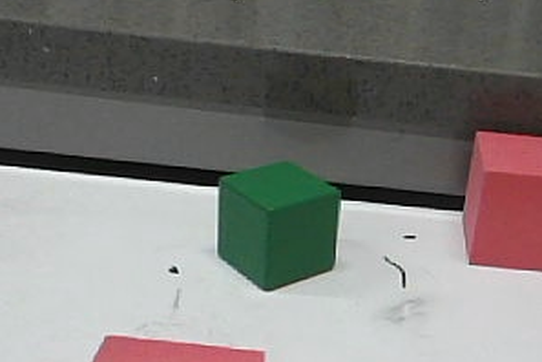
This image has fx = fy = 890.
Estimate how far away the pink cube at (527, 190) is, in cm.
53.9
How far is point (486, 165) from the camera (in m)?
0.501
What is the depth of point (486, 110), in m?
0.555
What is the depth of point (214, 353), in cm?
31.9
